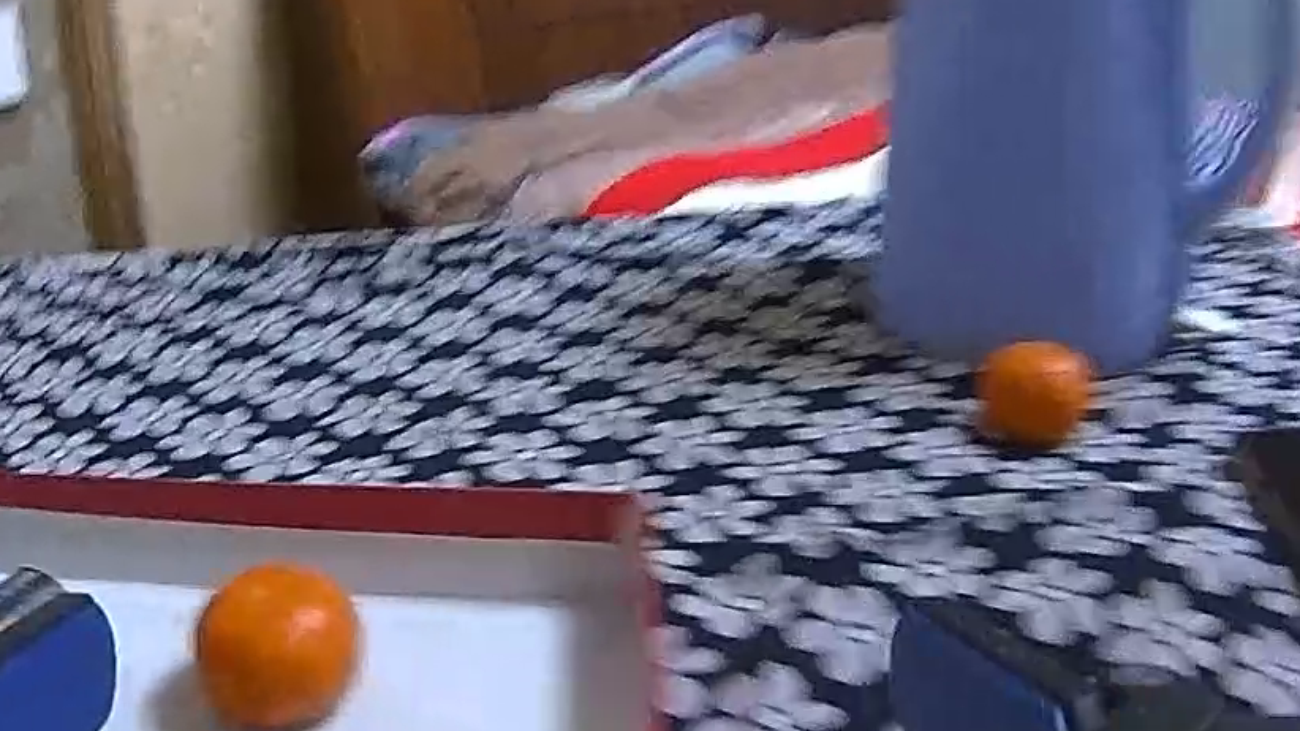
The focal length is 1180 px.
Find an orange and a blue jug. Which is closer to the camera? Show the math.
Orange: pixel (279, 632), depth ≈ 27.4 cm
Blue jug: pixel (1043, 203), depth ≈ 45.3 cm
Compare the depths: 27.4 < 45.3
Closer to the camera: orange
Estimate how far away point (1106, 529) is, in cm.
33.2
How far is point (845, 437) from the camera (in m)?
0.425
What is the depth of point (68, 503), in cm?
34.2
